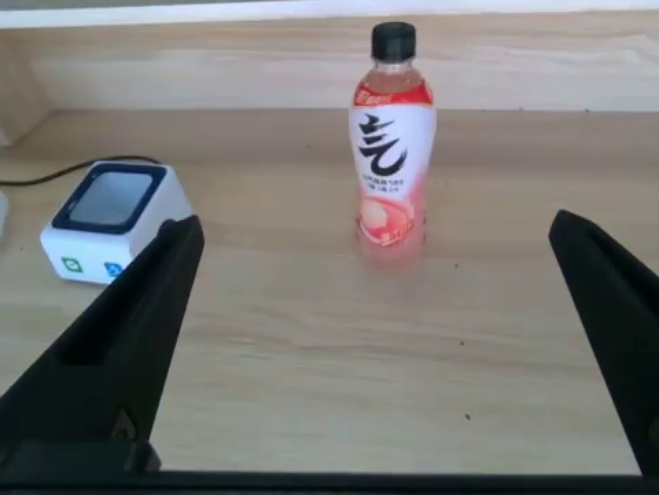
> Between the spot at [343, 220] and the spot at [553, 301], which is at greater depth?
spot at [343, 220]
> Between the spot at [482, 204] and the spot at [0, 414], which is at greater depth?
spot at [482, 204]
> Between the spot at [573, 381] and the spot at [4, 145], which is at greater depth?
spot at [4, 145]
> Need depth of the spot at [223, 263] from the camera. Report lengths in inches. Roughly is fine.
16
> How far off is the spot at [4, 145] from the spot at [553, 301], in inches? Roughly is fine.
27
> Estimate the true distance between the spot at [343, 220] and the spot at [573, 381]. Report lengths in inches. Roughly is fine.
9
